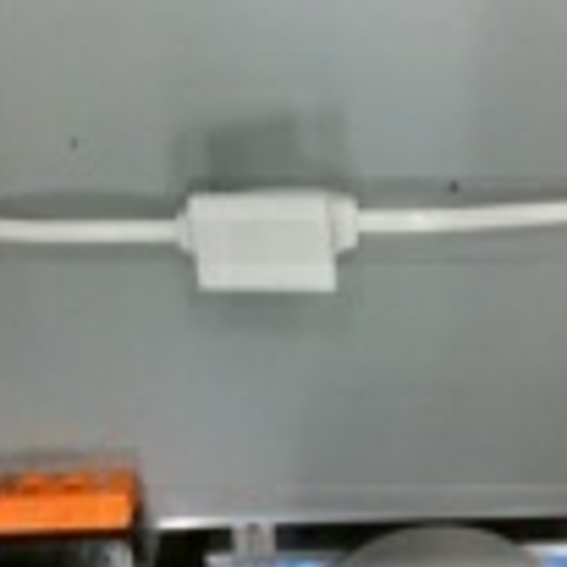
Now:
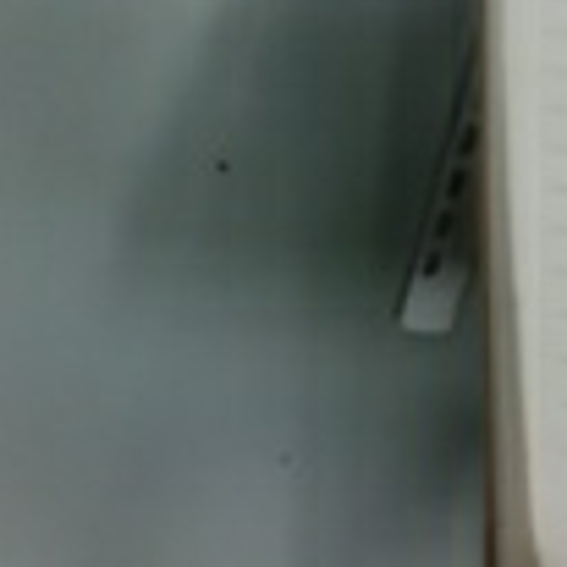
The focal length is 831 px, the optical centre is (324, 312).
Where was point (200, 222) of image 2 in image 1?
out of view
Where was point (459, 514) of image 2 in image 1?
out of view
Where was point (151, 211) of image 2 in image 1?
out of view
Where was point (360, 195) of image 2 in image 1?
out of view
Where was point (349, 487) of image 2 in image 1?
out of view
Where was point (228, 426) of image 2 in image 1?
out of view
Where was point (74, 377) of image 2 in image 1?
out of view
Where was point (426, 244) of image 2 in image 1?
out of view
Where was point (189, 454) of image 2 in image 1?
out of view
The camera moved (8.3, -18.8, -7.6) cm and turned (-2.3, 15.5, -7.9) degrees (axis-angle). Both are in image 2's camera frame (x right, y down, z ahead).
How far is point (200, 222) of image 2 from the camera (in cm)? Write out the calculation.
Match in image 1: out of view, so can't triangulate
Estimated depth ≈ 28.6 cm
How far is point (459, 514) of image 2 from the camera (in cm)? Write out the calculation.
Match in image 1: out of view, so can't triangulate
Estimated depth ≈ 36.7 cm
